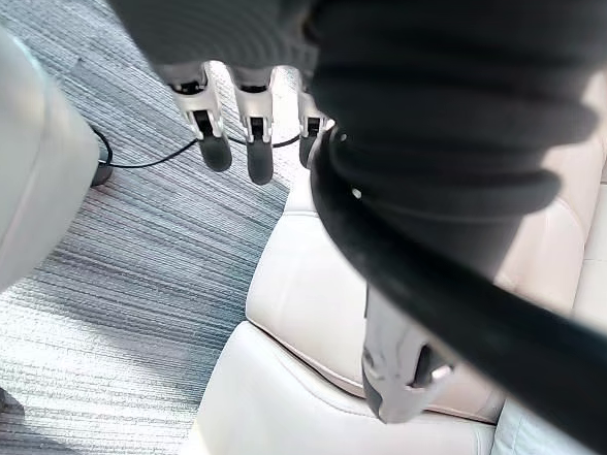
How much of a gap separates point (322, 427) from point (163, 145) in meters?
0.52

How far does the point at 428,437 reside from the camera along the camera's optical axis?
34.9cm

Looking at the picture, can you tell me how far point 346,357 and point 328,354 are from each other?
0.079ft

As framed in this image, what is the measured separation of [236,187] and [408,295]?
61.9 cm

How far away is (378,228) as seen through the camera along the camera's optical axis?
0.07 meters

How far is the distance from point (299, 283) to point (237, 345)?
0.17 m

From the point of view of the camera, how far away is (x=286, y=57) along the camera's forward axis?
66 millimetres

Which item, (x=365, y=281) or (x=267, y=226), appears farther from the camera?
(x=267, y=226)

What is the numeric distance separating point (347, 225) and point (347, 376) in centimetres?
31.8

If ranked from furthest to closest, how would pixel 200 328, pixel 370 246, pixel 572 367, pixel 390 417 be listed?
pixel 200 328
pixel 390 417
pixel 370 246
pixel 572 367

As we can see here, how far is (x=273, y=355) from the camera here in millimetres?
436

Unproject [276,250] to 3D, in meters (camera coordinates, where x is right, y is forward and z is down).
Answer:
(-0.053, 0.603, 0.044)

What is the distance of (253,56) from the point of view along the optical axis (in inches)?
2.70

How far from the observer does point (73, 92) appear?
507 mm

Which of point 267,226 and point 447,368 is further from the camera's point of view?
point 267,226

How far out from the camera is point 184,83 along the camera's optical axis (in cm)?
11.4

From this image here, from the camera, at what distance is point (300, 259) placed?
0.50 metres

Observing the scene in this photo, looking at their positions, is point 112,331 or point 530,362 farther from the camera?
point 112,331

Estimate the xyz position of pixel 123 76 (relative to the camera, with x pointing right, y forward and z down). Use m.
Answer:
(-0.304, 0.542, -0.254)

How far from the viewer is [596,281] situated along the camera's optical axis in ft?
2.05

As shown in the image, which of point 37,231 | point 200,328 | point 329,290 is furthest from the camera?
point 200,328

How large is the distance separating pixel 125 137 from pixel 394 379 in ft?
1.97

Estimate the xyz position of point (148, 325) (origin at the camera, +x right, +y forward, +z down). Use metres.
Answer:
(-0.277, 0.561, 0.175)
